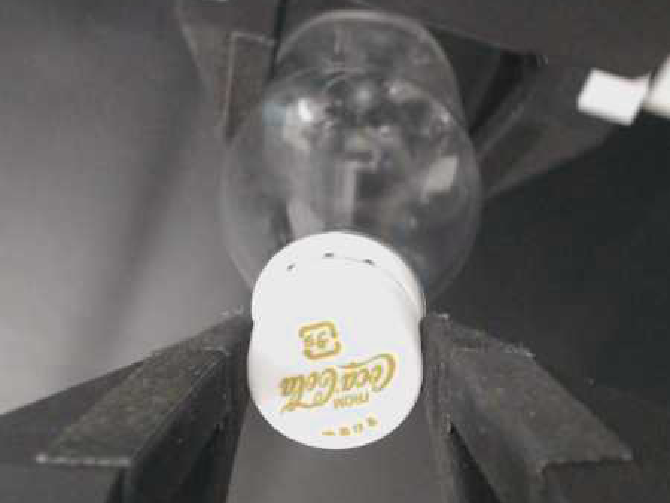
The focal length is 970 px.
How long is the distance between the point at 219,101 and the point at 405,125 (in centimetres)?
6.6

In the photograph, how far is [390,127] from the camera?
20.2 centimetres

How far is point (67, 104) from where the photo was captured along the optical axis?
33.5 cm

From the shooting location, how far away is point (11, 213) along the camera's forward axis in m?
0.350

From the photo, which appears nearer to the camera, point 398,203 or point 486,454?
point 486,454

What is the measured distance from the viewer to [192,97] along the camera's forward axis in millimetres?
331

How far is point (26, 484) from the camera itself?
0.084 m

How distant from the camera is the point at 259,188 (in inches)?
8.03

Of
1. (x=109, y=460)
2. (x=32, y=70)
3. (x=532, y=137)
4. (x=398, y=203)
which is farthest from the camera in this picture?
(x=32, y=70)

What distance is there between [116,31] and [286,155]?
0.149 metres

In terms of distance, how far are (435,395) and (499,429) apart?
4.2cm

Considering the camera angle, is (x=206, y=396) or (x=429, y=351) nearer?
(x=206, y=396)

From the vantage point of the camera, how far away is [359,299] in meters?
0.150

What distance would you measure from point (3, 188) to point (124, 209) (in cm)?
4.4

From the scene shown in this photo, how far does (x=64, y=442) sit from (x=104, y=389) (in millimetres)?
18

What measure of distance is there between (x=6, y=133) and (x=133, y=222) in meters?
0.053

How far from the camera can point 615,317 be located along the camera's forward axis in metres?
0.350

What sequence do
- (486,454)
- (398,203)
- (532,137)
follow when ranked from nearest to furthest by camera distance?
(486,454) → (398,203) → (532,137)

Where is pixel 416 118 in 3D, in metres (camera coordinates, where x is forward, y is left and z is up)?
(0.206, -0.017, 0.028)

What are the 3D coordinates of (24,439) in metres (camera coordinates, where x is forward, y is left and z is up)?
(0.094, 0.031, -0.019)

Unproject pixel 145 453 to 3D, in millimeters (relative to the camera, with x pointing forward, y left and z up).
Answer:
(97, 19, -21)

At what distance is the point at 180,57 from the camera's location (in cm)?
32.7

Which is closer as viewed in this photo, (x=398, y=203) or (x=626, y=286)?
(x=398, y=203)
